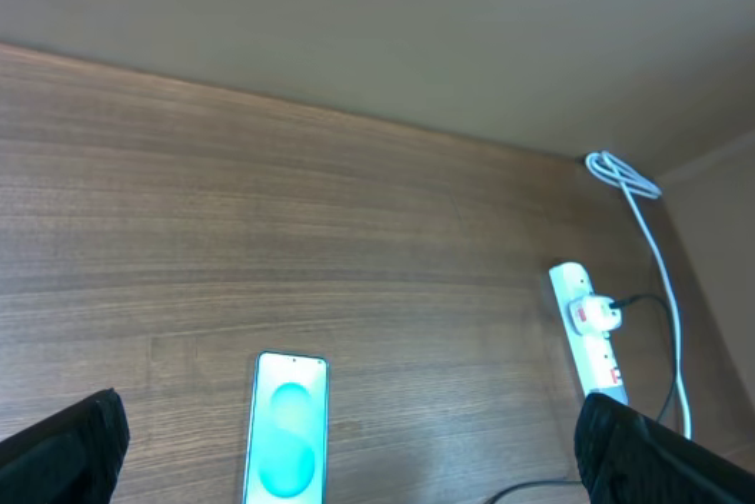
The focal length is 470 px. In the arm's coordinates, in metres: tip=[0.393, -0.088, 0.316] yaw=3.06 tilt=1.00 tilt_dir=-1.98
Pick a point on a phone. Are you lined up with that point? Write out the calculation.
Phone: at (289, 410)
Where the gripper would land if lowered vertically: (166, 464)
Offset right in the picture: about 0.095 m
Offset up in the picture: about 0.047 m
Picture right, in the arm's axes = (cos(yaw), sin(yaw)) = (cos(3.06), sin(3.06)) = (-0.997, 0.082)
Picture up, in the arm's axes = (-sin(yaw), cos(yaw)) = (-0.082, -0.997)
Move = offset right * picture right + offset up * picture up = 0.095 * (-0.997, 0.082) + 0.047 * (-0.082, -0.997) = (-0.099, -0.039) m
New position = tip + move = (0.393, -0.088) + (-0.099, -0.039) = (0.294, -0.127) m
Length of the move = sqrt((-0.099)^2 + (-0.039)^2) = 0.106 m
Lined up (within 0.02 m)? 0.106 >= 0.02, so no
